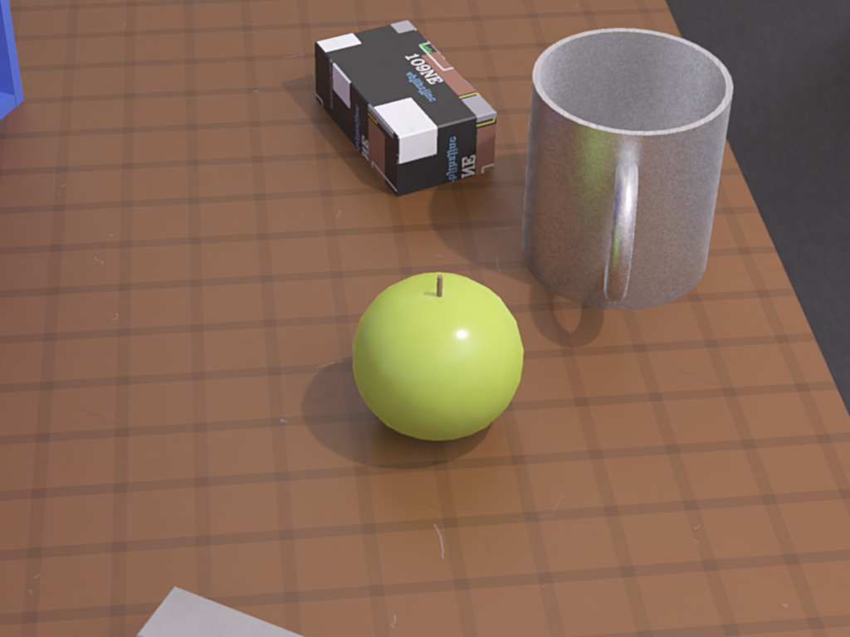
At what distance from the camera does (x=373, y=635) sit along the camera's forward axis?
2.226ft

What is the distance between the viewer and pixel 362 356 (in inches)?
28.98

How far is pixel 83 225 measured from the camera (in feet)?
2.88

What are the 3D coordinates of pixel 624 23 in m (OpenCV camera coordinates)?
(0.118, -0.175, 1.040)

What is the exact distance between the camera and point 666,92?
85.2 cm

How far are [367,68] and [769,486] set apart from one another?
12.77 inches

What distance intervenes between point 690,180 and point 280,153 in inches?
9.41

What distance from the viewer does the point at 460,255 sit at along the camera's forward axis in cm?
86.5

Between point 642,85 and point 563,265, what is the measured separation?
0.10 m

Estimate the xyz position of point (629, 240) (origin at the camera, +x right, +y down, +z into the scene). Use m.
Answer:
(0.089, -0.034, 0.765)

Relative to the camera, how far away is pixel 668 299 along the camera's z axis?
83.8cm

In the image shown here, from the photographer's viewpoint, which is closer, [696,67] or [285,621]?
[285,621]

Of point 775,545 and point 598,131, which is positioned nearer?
point 775,545

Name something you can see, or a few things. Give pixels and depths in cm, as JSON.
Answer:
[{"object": "mug", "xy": [623, 167], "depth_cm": 77.3}]

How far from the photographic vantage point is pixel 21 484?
738mm

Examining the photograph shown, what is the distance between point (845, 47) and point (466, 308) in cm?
202.9

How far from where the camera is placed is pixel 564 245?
822mm

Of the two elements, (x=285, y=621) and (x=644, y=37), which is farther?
(x=644, y=37)
